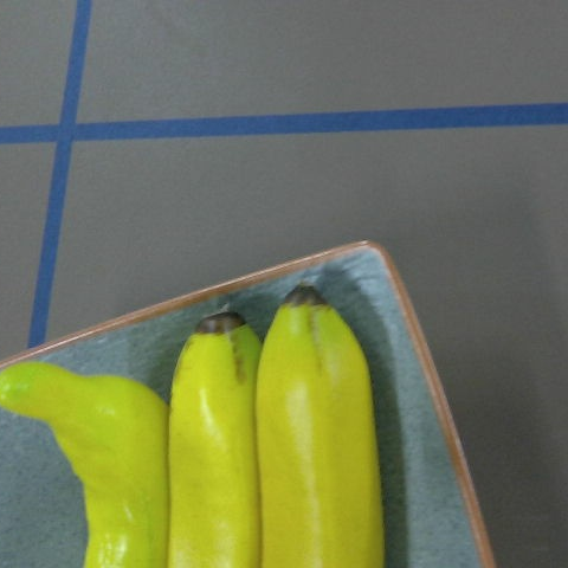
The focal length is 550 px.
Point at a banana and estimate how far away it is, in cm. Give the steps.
Location: (315, 411)
Edge pixels: (257, 429), (373, 424)
Span in pixels = sqrt((373 - 257)**2 + (429 - 424)**2) = 116 px
Real span ~ 3.9 cm
Depth = focal length * real span / span in pixels = 550 * 3.9 / 116 = 18.5 cm
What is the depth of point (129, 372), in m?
0.222
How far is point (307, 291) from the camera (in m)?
0.187
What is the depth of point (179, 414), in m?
0.193
